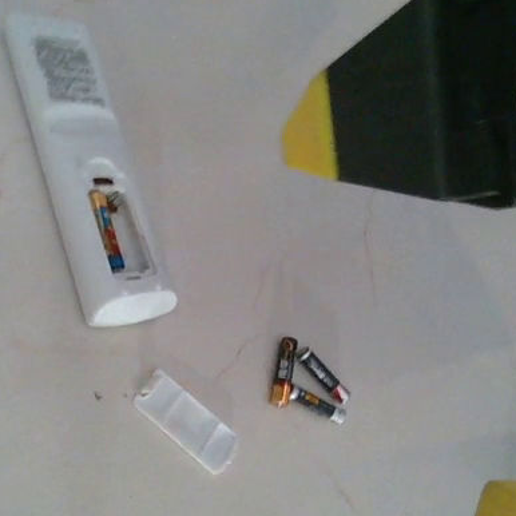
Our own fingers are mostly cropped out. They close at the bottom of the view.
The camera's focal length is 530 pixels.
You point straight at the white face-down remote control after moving 6.3 centimetres left and 2.2 centimetres up.
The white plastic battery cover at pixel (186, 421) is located 18.2 centimetres from the end effector's fingertips.
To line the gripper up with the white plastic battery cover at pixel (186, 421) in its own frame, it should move 1.1 centimetres left and 9.8 centimetres down.
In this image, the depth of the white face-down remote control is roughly 27.1 centimetres.
